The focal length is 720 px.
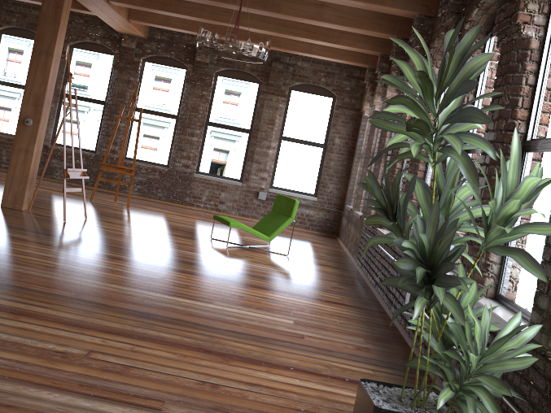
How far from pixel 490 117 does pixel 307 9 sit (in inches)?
183

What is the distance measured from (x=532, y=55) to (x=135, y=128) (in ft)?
34.6

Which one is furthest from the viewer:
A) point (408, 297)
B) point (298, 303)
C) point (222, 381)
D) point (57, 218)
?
point (57, 218)

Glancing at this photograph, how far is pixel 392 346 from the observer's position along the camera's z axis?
594 centimetres

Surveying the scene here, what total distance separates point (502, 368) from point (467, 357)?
0.16 metres

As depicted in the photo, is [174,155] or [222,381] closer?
[222,381]

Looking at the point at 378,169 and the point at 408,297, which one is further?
the point at 378,169

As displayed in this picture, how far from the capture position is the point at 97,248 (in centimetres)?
766

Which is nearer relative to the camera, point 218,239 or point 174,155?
point 218,239

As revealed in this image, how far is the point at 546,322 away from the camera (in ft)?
11.3

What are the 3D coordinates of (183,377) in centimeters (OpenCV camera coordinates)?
(-52, 96, 414)

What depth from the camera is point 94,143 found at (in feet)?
46.5

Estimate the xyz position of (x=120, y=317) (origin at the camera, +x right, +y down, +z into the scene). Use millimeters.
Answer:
(-1091, 775, 5125)

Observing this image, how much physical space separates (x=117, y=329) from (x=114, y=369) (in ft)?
2.62

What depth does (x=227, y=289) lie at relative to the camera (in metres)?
6.87

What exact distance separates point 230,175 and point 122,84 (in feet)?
9.11

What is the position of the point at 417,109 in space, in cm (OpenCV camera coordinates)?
(64, -44, 322)

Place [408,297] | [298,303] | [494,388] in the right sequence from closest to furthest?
[494,388], [408,297], [298,303]

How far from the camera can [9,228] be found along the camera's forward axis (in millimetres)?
7810

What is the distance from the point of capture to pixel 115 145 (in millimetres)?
14012

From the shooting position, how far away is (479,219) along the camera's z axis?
4.81 metres

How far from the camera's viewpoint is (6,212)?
8.85m

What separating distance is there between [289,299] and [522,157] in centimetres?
303
